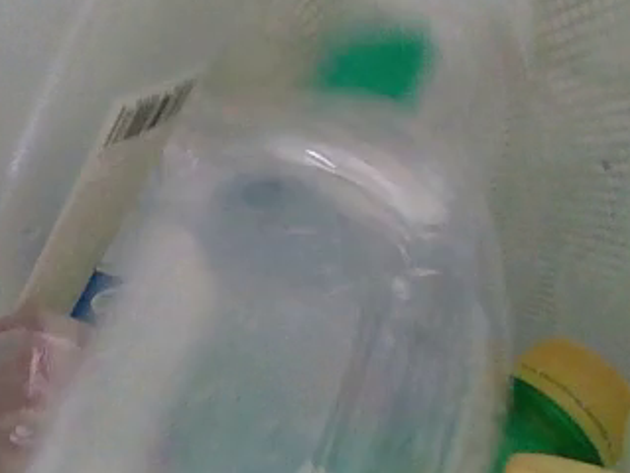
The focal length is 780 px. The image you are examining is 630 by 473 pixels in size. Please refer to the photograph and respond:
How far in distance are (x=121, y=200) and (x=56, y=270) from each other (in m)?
0.02

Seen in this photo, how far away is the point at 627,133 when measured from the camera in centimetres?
15.6

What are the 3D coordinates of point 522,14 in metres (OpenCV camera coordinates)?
(0.043, -0.047, 0.172)

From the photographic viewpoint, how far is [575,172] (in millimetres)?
177

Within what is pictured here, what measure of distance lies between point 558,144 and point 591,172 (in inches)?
0.47

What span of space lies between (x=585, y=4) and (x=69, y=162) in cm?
10.3

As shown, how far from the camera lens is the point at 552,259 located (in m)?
0.20

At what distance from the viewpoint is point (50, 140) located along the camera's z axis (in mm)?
140

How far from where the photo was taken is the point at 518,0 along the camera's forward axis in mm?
171

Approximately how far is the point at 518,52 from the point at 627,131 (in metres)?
0.03

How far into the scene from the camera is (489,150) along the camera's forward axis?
0.20 m

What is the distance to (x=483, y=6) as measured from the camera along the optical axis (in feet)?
0.59

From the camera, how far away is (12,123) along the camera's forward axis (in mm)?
137

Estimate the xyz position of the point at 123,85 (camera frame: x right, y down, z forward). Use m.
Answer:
(-0.035, -0.028, 0.139)

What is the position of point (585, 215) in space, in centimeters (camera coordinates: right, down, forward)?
(5.8, -0.5, 17.9)

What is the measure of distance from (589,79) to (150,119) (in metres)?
0.09

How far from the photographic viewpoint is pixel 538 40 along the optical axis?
17.2 centimetres
